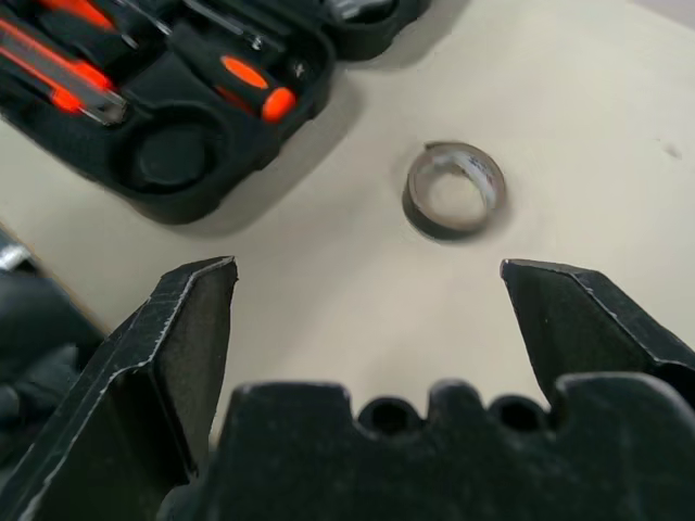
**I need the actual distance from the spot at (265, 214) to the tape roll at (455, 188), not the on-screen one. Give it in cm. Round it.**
10cm.

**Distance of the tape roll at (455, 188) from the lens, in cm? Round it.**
23cm.

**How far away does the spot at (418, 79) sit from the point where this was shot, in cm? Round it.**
26cm.

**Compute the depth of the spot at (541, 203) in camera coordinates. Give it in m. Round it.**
0.23m.

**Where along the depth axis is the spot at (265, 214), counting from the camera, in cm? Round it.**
22cm.

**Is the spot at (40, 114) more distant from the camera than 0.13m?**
Yes.

